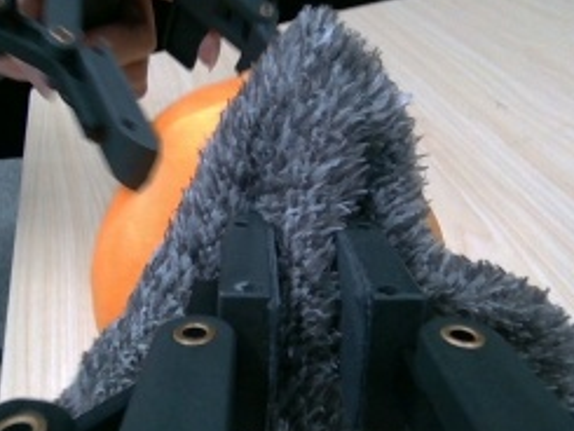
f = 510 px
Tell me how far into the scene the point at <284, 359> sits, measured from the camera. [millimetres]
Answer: Approximately 88 millimetres.
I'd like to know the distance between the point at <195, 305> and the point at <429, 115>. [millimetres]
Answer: Close to 326 millimetres.
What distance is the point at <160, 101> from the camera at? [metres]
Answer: Depth: 0.418 metres.
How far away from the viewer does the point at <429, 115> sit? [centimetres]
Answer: The camera is 37.4 centimetres from the point at <429, 115>.
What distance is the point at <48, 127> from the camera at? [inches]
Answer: Roughly 15.8 inches from the viewpoint.
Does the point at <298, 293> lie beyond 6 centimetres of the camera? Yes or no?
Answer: yes
